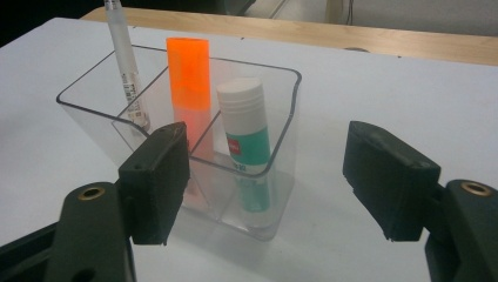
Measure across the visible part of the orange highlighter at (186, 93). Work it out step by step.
Real size ≈ 2.5 cm
Endpoints: (171, 95), (211, 92)
Size in pixels = √((211 − 171)² + (95 − 92)²) = 40 px
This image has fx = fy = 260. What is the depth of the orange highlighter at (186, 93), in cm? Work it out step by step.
Depth = focal length × real size ÷ size in pixels = 260 × 2.5 ÷ 40 = 16.2 cm
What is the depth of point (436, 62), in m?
0.286
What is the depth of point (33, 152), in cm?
26.3
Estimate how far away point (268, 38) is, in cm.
39.7
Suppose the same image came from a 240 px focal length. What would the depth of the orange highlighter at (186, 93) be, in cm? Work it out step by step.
Depth = focal length × real size ÷ size in pixels = 240 × 2.5 ÷ 40 = 15.0 cm
